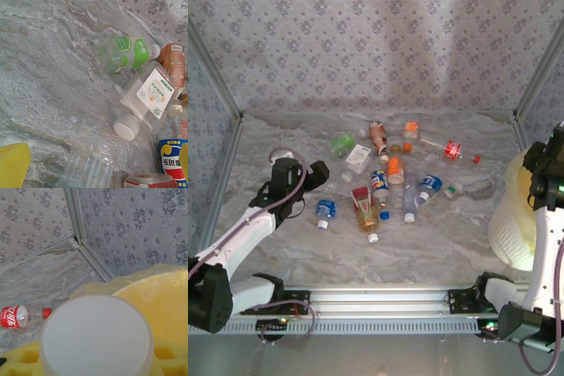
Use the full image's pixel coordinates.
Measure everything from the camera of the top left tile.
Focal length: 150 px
- How do I reposition the tool tip sideways and up or down so it's aimed at the green-labelled bottle at (125,55)? Roughly is fine.
- right 4 cm, up 2 cm
- What lateral offset separates the white-capped bottle at (147,100) from the gripper's fingertips? Roughly is fine.
- right 7 cm
- Quick check: fingertips to the white-capped bottle at (147,100), along the approach axis, how far? Roughly is fine.
- roughly 17 cm
- With 40 cm more along my pointing direction, would I still be short of the green-labelled bottle at (125,55)? Yes or no?
- no
